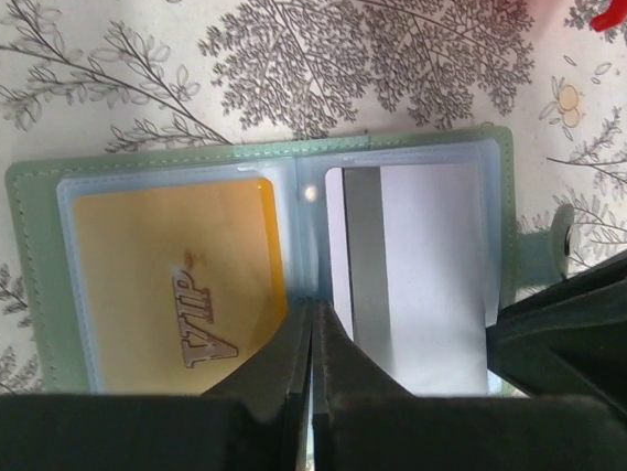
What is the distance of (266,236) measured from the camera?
14.7cm

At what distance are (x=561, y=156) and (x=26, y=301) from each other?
19.1 centimetres

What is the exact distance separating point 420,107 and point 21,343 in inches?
5.55

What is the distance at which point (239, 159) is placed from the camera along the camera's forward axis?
143mm

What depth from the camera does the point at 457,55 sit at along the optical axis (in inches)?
6.53

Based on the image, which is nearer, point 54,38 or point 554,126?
point 54,38

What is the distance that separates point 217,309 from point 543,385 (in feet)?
0.34

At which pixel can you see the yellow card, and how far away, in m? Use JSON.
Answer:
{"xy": [171, 287], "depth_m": 0.139}

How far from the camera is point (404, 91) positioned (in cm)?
16.0

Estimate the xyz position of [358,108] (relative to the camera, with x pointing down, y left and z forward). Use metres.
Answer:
(-0.041, -0.015, 0.155)

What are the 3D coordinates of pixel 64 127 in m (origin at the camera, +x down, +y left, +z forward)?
(-0.029, 0.066, 0.127)

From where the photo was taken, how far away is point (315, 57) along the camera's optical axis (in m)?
0.15

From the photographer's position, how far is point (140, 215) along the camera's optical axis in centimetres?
13.5

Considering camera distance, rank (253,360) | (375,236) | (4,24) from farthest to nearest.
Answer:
(375,236), (4,24), (253,360)

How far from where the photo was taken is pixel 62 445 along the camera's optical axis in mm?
31

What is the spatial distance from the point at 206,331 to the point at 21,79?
84 millimetres

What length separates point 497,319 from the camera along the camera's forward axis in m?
0.17

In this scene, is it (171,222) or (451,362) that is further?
(451,362)
